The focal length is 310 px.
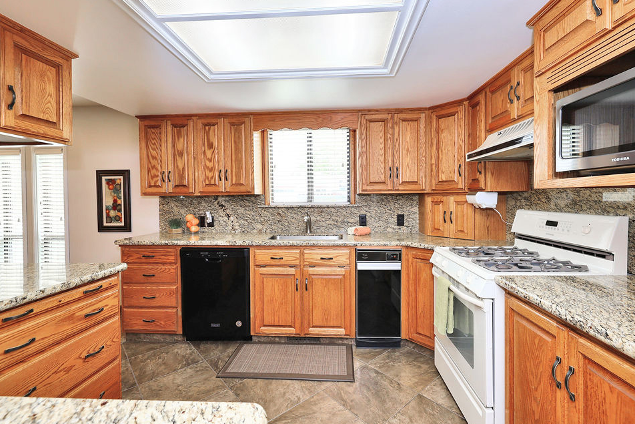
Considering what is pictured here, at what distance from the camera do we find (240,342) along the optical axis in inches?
114

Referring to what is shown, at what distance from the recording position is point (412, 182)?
3.02m

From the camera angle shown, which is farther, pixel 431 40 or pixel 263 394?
pixel 263 394

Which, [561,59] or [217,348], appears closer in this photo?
[561,59]

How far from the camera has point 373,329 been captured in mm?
2757

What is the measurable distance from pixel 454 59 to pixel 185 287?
2841 millimetres

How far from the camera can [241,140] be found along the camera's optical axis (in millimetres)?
3182

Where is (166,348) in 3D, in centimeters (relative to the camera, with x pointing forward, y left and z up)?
(283, 135, -122)

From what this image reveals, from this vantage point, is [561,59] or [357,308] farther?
[357,308]

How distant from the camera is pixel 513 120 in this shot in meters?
2.04

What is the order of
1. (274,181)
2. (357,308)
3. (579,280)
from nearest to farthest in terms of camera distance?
(579,280)
(357,308)
(274,181)

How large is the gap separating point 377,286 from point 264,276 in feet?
3.33

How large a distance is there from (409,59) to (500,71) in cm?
73

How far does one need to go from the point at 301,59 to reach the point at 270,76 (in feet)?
0.89

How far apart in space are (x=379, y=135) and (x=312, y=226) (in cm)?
118

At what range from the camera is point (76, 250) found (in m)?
3.65

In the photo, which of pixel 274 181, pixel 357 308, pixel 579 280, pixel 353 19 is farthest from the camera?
pixel 274 181

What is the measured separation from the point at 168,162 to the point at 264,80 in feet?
5.09

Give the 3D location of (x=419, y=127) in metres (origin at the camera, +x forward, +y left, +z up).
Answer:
(2.98, -1.00, 0.82)

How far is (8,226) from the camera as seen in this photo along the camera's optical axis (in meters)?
3.55

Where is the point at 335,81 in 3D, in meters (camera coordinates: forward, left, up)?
(2.34, -0.14, 0.99)

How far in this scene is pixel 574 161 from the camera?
136 cm

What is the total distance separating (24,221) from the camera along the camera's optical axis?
11.7 ft
